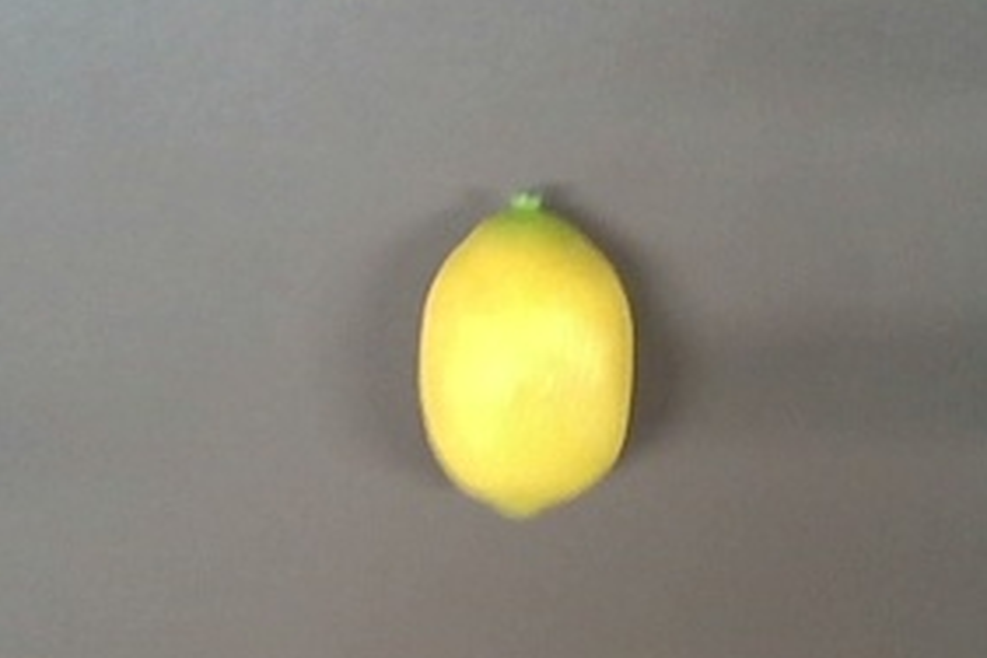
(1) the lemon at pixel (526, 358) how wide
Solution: Around 6.2cm
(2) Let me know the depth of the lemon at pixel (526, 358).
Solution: Around 37.6cm
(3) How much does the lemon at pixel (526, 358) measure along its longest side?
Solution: Around 9.4cm
